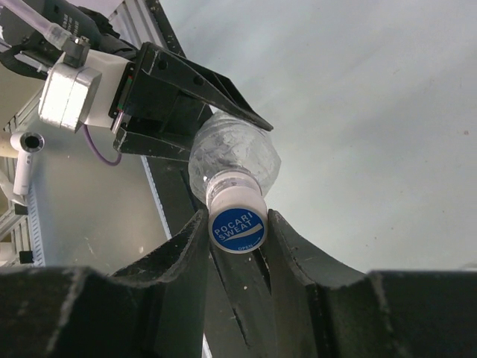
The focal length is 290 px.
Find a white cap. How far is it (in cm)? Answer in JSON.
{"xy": [235, 203], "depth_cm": 13.2}
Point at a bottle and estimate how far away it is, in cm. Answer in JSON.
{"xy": [234, 163], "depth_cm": 18.3}
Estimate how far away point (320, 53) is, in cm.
40.2
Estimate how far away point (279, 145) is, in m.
0.407
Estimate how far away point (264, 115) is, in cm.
42.9
